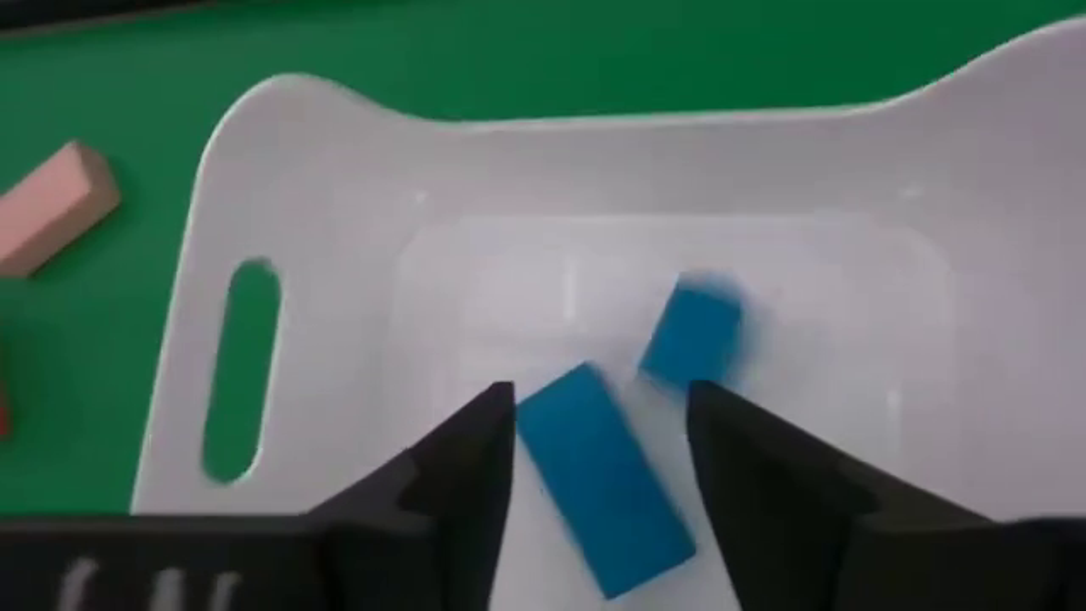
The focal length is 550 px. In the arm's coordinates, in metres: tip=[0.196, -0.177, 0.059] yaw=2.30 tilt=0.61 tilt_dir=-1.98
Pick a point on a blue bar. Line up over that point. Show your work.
Blue bar: at (603, 484)
Where the gripper would land: (638, 406)
Error right in the picture ≈ -0.008 m
Error up in the picture ≈ -0.021 m
Picture right, in the arm's axes = (cos(yaw), sin(yaw)) = (cos(2.30), sin(2.30)) = (-0.666, 0.746)
Picture up, in the arm's axes = (-sin(yaw), cos(yaw)) = (-0.746, -0.666)
Move = error right × picture right + error up × picture up = -0.008 × (-0.666, 0.746) + (-0.021) × (-0.746, -0.666) = (0.021, 0.008) m
Target = tip + move = (0.196, -0.177) + (0.021, 0.008) = (0.217, -0.169) m
Distance to move = √(0.021² + 0.008²) = 0.022 m
Lined up to begin with (within 0.02 m)? 0.022 ≥ 0.02, so no
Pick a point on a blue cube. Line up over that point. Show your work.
Blue cube: at (694, 331)
Where the gripper would land: (638, 406)
Error right in the picture ≈ 0.018 m
Error up in the picture ≈ 0.020 m
Picture right, in the arm's axes = (cos(yaw), sin(yaw)) = (cos(2.30), sin(2.30)) = (-0.666, 0.746)
Picture up, in the arm's axes = (-sin(yaw), cos(yaw)) = (-0.746, -0.666)
Move = error right × picture right + error up × picture up = 0.018 × (-0.666, 0.746) + 0.020 × (-0.746, -0.666) = (-0.027, 0.000) m
Target = tip + move = (0.196, -0.177) + (-0.027, 0.000) = (0.169, -0.177) m
Distance to move = √((-0.027)² + 0.000²) = 0.027 m
Lined up to begin with (within 0.02 m)? 0.027 ≥ 0.02, so no
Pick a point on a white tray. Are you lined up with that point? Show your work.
White tray: at (307, 189)
Where the gripper would land: (638, 406)
Error right in the picture ≈ -0.080 m
Error up in the picture ≈ 0.057 m
Picture right, in the arm's axes = (cos(yaw), sin(yaw)) = (cos(2.30), sin(2.30)) = (-0.666, 0.746)
Picture up, in the arm's axes = (-sin(yaw), cos(yaw)) = (-0.746, -0.666)
Move = error right × picture right + error up × picture up = -0.080 × (-0.666, 0.746) + 0.057 × (-0.746, -0.666) = (0.011, -0.098) m
Target = tip + move = (0.196, -0.177) + (0.011, -0.098) = (0.207, -0.275) m
Distance to move = √(0.011² + (-0.098)²) = 0.099 m
Lined up (within 0.02 m)? 0.099 ≥ 0.02, so no
